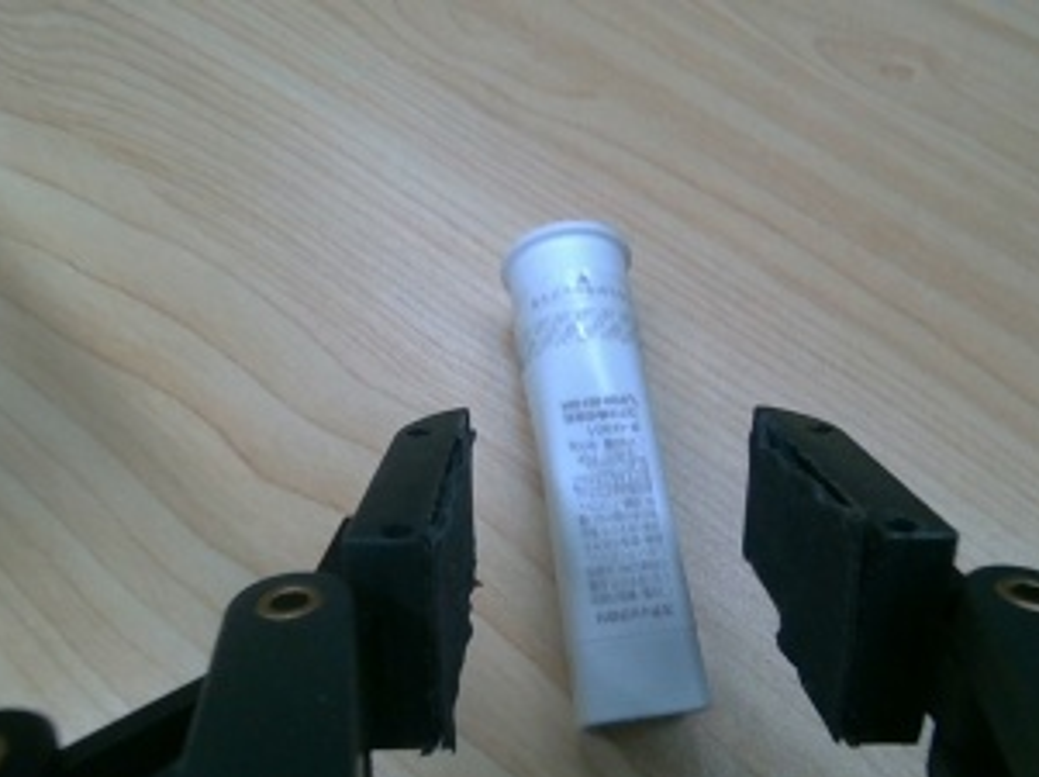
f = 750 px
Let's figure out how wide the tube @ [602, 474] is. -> 20 millimeters
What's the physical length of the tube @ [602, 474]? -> Probably 88 millimeters.
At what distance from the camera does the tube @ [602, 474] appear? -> 124 millimeters, roughly.
